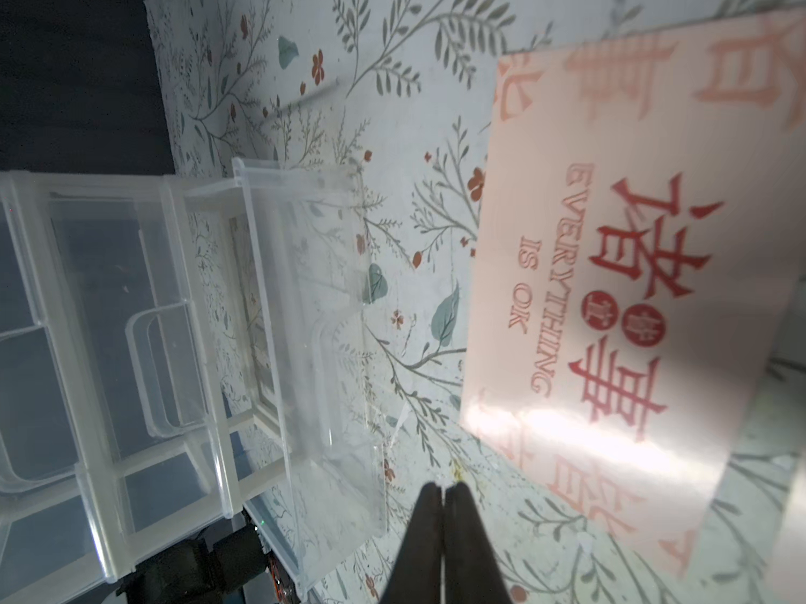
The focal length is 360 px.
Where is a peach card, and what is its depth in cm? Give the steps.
Location: (669, 144)
Opposite edges: (487, 166), (794, 286)
Span in the image = sqrt((794 - 487)**2 + (286 - 166)**2) = 330 px
Real span ~ 9.5 cm
Distance from the camera = focal length * real span / span in the image = 360 * 9.5 / 330 = 10.4 cm
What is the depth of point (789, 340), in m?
0.084
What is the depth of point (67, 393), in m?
0.199
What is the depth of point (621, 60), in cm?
10.0
